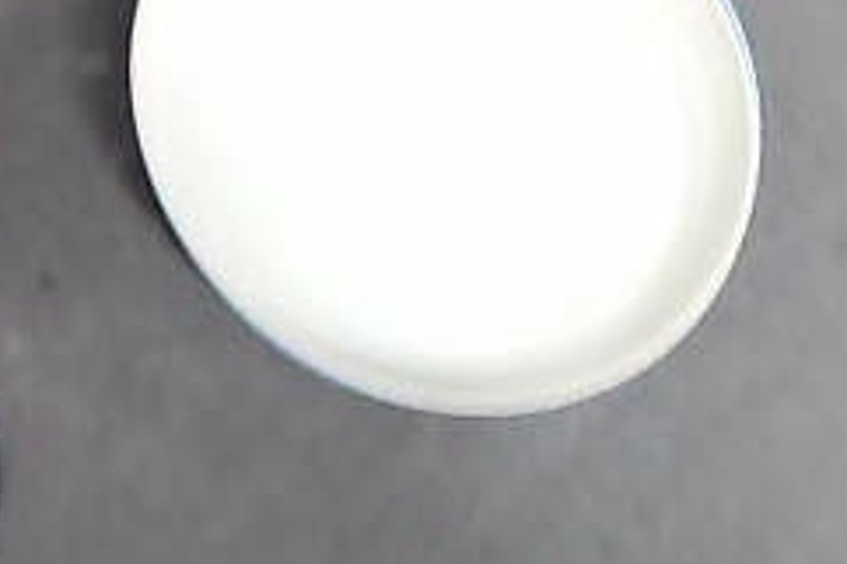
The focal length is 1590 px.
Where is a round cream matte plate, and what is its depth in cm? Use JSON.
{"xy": [442, 82], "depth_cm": 51.6}
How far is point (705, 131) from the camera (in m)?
0.531
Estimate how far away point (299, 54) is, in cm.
50.3
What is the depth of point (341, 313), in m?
0.480
